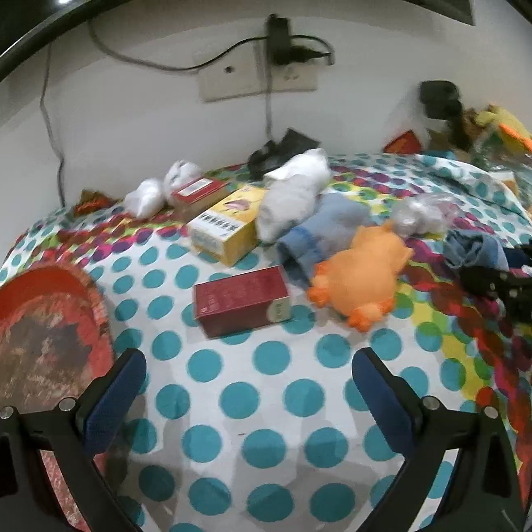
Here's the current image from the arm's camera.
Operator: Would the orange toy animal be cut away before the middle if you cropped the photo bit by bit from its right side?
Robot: yes
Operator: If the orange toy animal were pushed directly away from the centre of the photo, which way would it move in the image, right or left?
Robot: right
